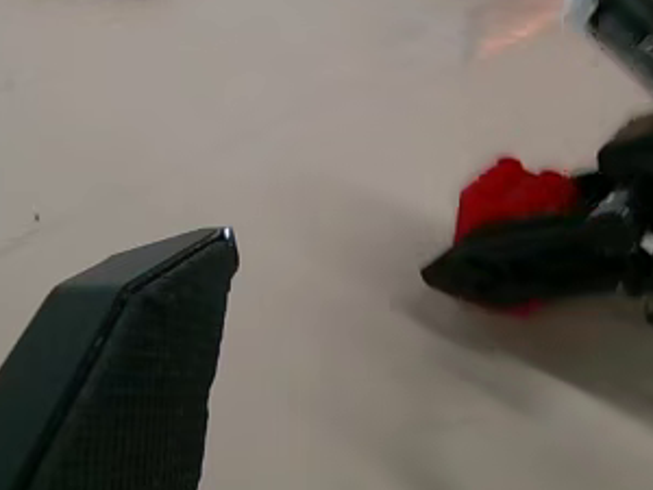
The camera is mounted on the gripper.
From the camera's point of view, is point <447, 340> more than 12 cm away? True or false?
True

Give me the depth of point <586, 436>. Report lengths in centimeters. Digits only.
23.7

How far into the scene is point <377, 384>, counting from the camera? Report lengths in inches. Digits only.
10.2

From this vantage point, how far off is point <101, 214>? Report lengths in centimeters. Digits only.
35.1

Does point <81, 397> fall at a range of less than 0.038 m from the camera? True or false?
False

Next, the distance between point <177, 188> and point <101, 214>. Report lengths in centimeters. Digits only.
3.3

